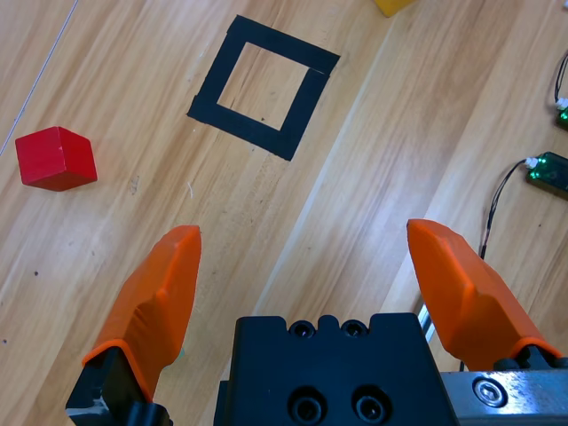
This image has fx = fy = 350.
Query: What's the distance to the spot at x=332, y=73 from the camera position, in mm?
Result: 299
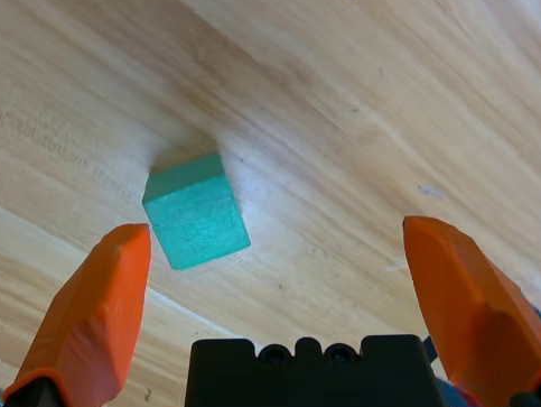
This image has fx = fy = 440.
Query: What's the distance to the spot at x=105, y=167 from the camera position, in mm?
Result: 228
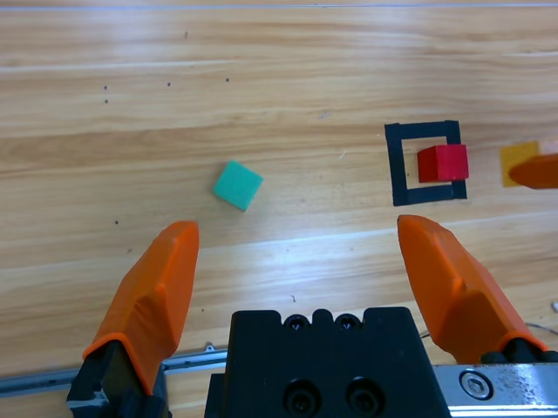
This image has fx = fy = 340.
Query: What's the distance to the spot at x=405, y=14 from the camera position, in mm?
Result: 438
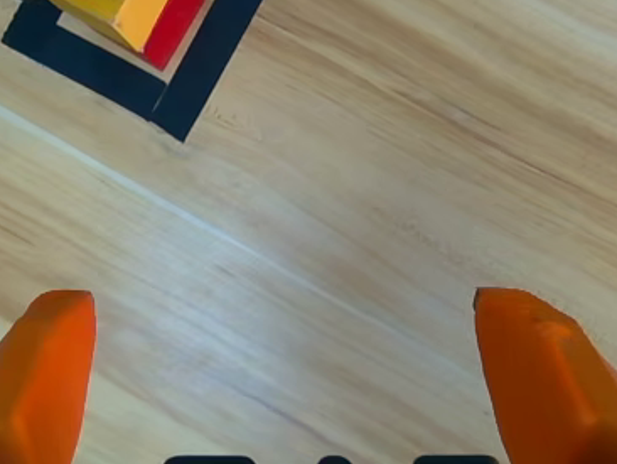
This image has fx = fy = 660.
Query: What's the distance to the spot at x=398, y=390 from the camera position, in mm?
Result: 312
